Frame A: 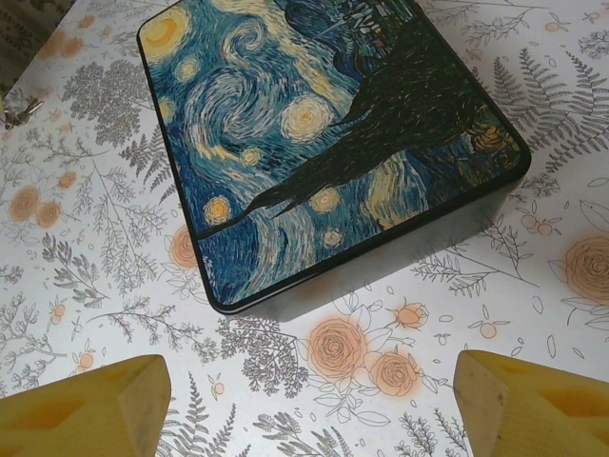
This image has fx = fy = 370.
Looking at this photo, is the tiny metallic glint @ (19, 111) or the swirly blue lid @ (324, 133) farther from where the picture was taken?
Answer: The tiny metallic glint.
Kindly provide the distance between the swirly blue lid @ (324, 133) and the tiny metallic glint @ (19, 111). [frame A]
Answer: 43 centimetres.
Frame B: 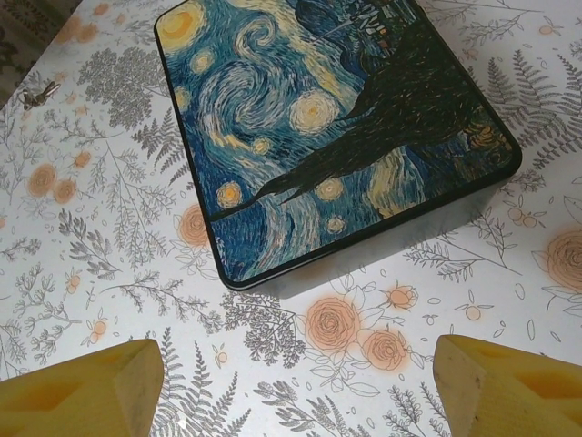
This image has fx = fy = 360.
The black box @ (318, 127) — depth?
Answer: 22 centimetres.
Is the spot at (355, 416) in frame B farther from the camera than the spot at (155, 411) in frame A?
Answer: Yep.
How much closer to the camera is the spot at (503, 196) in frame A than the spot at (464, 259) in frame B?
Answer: 6 centimetres.
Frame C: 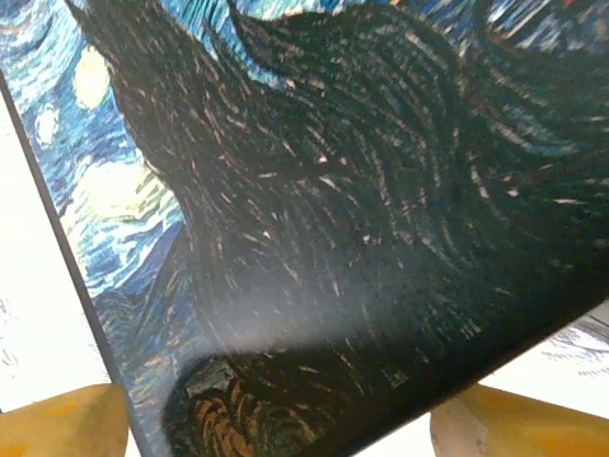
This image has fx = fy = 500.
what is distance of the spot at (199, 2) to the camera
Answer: 10 centimetres.
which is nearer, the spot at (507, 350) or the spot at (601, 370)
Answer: The spot at (507, 350).
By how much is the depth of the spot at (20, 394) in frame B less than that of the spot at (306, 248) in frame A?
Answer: 12 centimetres.
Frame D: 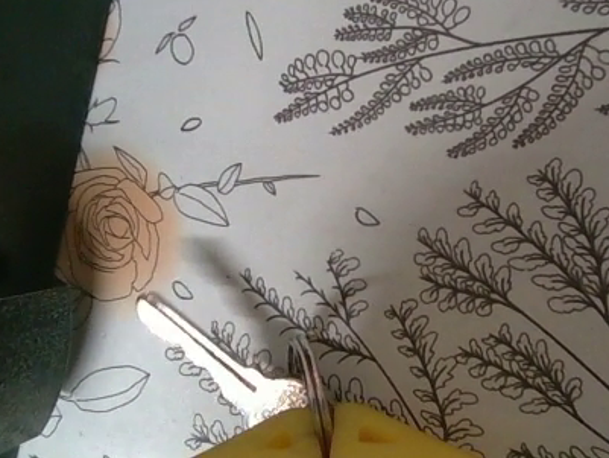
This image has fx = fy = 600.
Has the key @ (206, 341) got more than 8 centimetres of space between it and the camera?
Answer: Yep.
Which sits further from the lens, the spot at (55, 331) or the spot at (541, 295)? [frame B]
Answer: The spot at (55, 331).
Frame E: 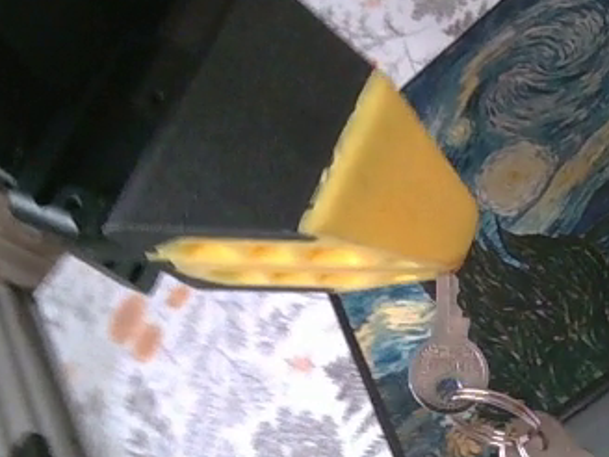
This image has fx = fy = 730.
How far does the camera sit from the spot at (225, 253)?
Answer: 14 centimetres.
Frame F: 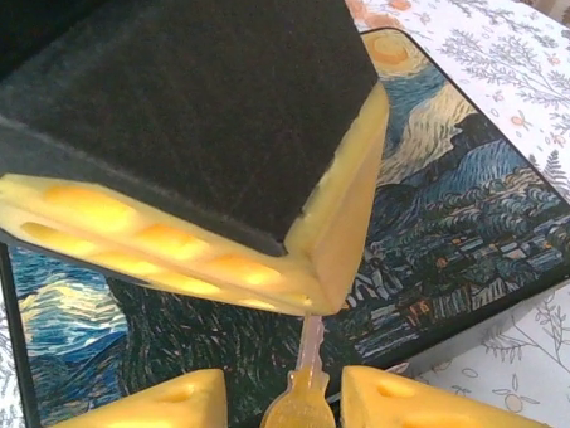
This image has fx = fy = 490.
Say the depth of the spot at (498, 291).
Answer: 20 centimetres.
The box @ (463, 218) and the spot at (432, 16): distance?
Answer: 30 centimetres.
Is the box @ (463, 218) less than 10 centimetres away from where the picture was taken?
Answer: Nope.
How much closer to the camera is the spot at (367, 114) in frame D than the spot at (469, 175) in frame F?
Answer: 14 centimetres.
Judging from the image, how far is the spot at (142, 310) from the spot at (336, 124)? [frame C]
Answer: 6 centimetres.
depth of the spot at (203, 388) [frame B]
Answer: 28 centimetres.
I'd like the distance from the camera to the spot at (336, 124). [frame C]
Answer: 8 centimetres.
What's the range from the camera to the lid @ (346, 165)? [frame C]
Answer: 8 centimetres.
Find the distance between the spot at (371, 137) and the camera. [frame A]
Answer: 20 centimetres.
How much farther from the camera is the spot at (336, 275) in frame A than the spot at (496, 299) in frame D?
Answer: 11 centimetres.
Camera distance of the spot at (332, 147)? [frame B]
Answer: 21 centimetres.
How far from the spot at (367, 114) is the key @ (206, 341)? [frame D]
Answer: 5 centimetres.
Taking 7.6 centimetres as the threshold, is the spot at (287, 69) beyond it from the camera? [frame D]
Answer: Yep.
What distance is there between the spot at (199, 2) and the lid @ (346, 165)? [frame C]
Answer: 5 centimetres.
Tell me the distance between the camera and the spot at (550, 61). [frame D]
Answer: 8 centimetres.
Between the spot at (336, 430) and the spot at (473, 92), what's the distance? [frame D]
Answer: 5 centimetres.
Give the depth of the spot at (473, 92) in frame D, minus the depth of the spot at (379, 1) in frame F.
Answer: -38 centimetres.
